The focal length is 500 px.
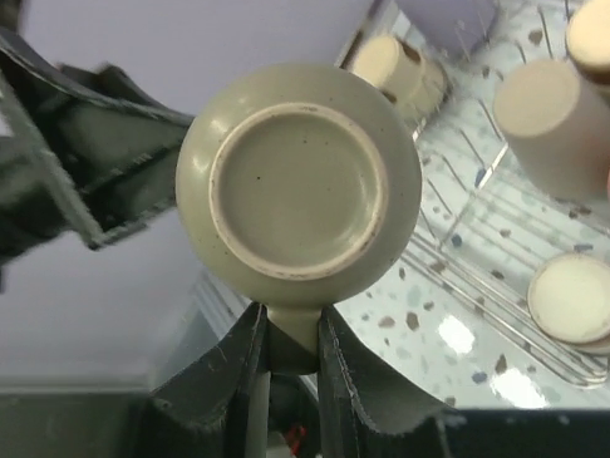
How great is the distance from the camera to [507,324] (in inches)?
19.18

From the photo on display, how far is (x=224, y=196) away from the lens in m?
0.11

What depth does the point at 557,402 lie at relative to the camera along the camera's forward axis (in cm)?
44.2

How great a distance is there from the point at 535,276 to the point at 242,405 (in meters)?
0.35

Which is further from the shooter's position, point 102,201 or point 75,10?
point 75,10

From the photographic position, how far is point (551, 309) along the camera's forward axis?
0.36 meters

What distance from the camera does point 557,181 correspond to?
1.363 feet

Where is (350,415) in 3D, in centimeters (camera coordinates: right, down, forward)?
(0.6, 2.5, 6.5)

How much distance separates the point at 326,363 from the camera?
9.8 cm

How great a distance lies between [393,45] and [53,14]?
1.155 ft

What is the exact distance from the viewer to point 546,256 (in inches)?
18.81

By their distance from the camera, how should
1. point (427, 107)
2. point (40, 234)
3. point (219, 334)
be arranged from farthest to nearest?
point (219, 334) > point (427, 107) > point (40, 234)

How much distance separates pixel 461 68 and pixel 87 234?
1.655 ft

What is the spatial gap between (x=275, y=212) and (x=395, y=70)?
1.453 feet

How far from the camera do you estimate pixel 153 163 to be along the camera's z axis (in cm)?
22.3

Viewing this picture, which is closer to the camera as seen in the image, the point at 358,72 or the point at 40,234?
the point at 40,234

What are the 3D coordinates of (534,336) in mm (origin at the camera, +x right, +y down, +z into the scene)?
(219, 103, 468)

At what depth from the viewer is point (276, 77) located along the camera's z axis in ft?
0.37

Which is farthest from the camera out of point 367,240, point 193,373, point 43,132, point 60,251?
point 60,251

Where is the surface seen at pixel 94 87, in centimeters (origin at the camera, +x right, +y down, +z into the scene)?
(-12.4, -8.3, 29.2)

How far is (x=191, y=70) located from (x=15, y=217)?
42.4cm

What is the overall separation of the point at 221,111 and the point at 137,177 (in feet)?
0.41

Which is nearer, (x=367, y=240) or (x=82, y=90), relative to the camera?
(x=367, y=240)
